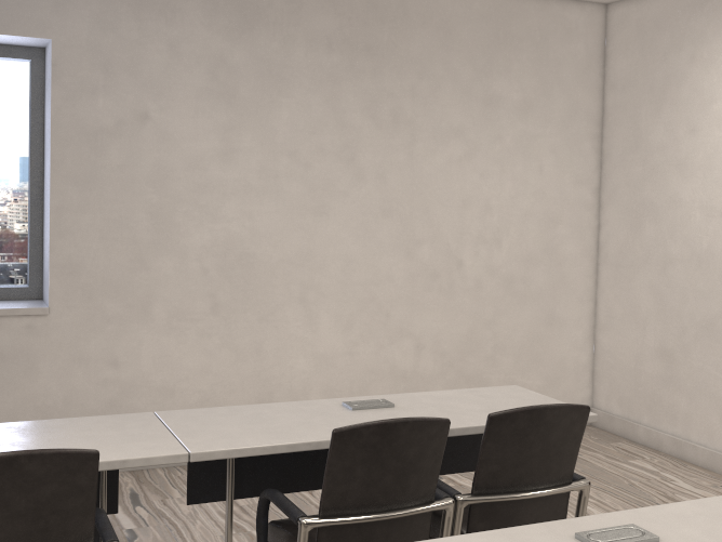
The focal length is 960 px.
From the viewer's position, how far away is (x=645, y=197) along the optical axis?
612cm

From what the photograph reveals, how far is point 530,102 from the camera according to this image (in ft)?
20.7

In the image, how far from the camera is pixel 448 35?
6.03 m

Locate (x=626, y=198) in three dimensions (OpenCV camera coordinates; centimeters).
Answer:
(178, -48, 631)

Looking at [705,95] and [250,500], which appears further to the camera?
[705,95]

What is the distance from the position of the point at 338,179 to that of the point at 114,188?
4.31 ft

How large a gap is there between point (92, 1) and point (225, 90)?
84 centimetres

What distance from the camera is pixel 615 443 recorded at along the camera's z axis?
6.19 meters

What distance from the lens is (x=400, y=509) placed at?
9.42 feet

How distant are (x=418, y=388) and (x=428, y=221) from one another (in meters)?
1.07

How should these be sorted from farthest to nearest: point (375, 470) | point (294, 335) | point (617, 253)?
point (617, 253) → point (294, 335) → point (375, 470)

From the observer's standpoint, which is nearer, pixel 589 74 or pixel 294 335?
pixel 294 335

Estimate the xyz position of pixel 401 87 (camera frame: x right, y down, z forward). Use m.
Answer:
(0.25, -1.14, 5.93)

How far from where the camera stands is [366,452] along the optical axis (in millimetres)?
2761

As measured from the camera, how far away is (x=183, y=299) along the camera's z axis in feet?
18.1

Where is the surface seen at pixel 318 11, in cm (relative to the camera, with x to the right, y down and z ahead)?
(-25, -154, 569)

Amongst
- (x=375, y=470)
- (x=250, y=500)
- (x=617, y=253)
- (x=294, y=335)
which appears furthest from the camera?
(x=617, y=253)

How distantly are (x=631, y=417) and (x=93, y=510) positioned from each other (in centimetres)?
452

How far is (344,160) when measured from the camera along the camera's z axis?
5828 millimetres

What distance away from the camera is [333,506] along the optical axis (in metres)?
2.80

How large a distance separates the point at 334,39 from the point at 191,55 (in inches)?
34.1

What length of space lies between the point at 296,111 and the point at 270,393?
5.50ft

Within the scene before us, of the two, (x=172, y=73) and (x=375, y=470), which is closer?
(x=375, y=470)
